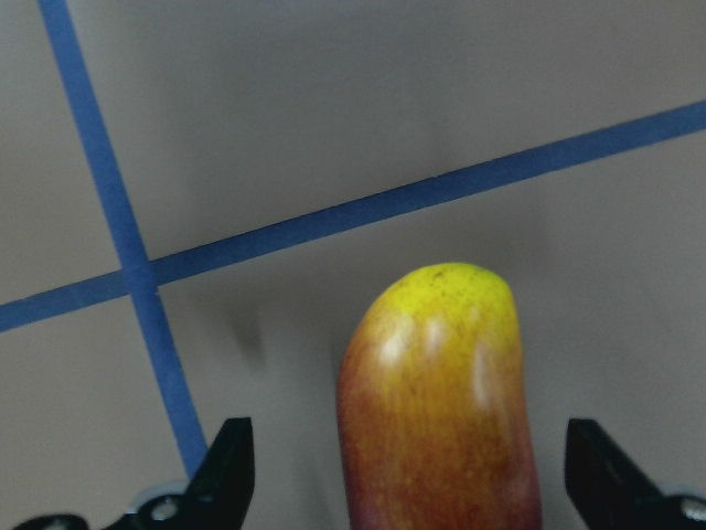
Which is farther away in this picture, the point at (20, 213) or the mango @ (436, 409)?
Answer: the point at (20, 213)
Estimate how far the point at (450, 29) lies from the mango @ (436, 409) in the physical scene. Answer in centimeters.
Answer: 12.7 centimeters
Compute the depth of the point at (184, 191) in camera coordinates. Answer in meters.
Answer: 0.187 meters
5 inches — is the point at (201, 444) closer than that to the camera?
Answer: no
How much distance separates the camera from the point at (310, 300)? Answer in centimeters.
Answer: 19.0 centimeters
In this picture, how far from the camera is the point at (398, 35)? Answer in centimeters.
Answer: 17.7 centimeters
